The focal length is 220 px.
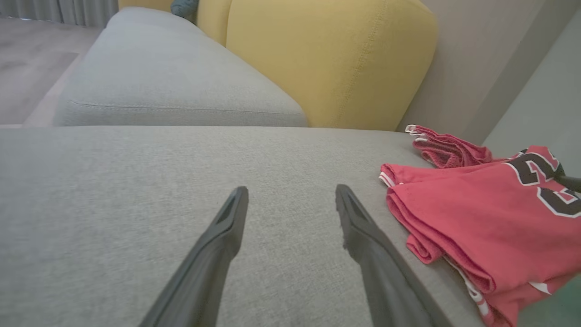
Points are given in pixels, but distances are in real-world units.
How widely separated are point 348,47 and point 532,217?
0.511 m

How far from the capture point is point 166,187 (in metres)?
0.191

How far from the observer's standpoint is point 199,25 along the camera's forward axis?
1.841 metres

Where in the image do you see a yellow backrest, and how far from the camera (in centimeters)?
[326, 59], 61.5 centimeters

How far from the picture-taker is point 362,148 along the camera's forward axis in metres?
0.376

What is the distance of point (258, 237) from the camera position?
0.559 ft

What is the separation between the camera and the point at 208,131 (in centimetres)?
31.5

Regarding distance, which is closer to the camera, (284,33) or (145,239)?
(145,239)

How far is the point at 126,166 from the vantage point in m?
0.201

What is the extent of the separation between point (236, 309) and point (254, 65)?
1.061 metres

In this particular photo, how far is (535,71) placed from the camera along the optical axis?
0.542 m

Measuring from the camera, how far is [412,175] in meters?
0.269

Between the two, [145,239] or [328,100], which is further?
[328,100]

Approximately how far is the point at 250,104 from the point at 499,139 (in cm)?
71.6

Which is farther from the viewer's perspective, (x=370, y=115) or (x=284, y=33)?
(x=284, y=33)

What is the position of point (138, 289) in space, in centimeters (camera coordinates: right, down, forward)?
(-8.7, 6.6, 12.2)

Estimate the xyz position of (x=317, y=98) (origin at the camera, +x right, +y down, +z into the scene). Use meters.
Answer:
(0.081, -0.222, 0.660)

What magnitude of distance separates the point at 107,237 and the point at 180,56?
65.3 cm
